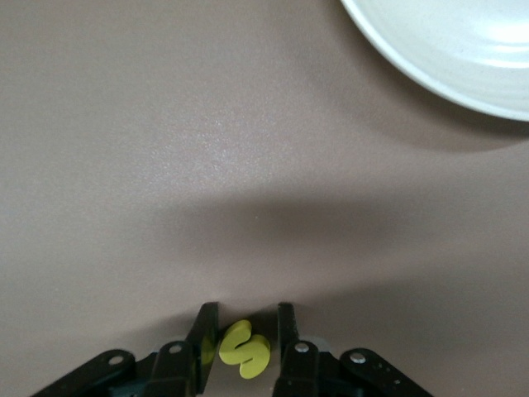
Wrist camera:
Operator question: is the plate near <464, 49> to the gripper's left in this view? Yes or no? no
